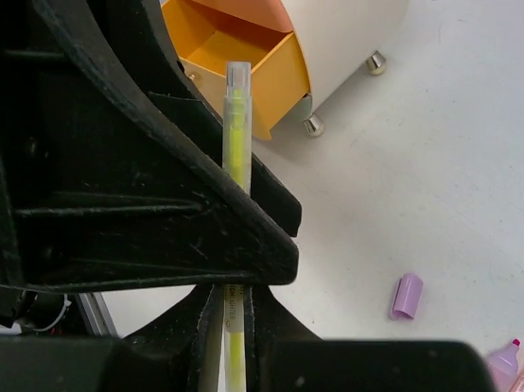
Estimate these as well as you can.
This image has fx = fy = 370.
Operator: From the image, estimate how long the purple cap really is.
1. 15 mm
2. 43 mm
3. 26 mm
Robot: 2.
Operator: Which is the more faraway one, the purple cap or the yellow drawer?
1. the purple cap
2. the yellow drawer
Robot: 2.
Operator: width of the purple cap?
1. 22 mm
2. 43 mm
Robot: 1.
